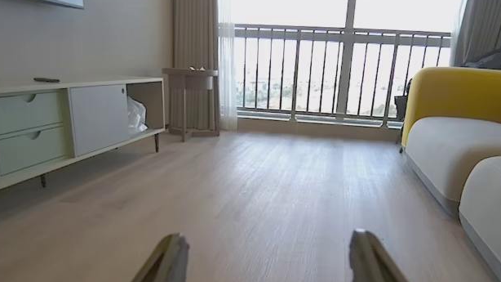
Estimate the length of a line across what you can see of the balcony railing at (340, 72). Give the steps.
Actual size ~ 80.7 cm
Edge pixels: (339, 120), (342, 28)
Size in pixels = sqrt((342 - 339)**2 + (120 - 28)**2) = 92 px
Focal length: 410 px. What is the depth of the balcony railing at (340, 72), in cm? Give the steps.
Distance = focal length * actual size / size in pixels = 410 * 80.7 / 92 = 359.6 cm
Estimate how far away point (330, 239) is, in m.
1.516
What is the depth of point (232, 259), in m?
1.344
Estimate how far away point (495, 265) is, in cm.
124.3
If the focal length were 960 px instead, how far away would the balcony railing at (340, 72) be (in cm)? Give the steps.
Distance = focal length * actual size / size in pixels = 960 * 80.7 / 92 = 842.1 cm
